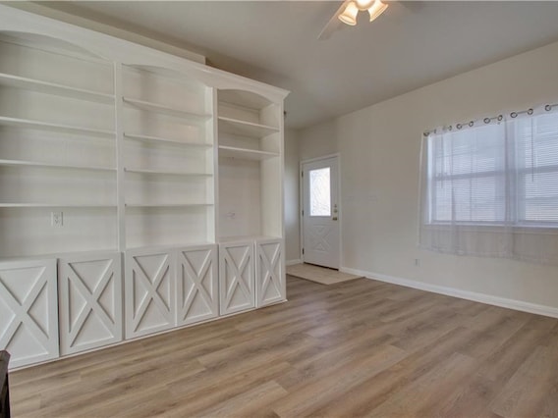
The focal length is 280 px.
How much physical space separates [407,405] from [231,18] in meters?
3.24

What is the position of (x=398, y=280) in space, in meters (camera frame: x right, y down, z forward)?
(1.83, 1.10, 4.40)

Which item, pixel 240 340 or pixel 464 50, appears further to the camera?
pixel 464 50

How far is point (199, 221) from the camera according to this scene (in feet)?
10.6

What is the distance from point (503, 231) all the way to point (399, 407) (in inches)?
106

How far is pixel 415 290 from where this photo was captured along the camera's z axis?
4049mm

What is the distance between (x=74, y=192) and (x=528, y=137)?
4.71m

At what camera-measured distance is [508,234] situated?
3332 mm

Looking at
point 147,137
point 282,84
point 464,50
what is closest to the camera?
point 147,137

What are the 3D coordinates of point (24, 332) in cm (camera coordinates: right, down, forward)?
(-195, 94, 204)

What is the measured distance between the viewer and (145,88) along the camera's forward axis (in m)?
2.87

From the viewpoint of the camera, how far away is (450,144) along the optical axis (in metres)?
3.80

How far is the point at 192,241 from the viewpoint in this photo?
3126 millimetres

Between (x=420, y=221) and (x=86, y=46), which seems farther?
(x=420, y=221)

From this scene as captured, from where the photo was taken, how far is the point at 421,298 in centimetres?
369

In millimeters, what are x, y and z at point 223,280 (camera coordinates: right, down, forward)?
(-616, 784, 3044)

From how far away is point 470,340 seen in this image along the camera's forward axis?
253 cm

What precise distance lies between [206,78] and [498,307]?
419 centimetres

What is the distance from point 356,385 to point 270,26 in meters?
3.06

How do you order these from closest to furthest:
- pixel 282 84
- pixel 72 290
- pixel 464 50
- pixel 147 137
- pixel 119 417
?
pixel 119 417
pixel 72 290
pixel 147 137
pixel 464 50
pixel 282 84

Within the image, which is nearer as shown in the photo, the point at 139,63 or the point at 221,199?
the point at 139,63

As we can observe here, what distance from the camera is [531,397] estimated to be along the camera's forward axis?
5.92ft

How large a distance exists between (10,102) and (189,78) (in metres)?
1.54
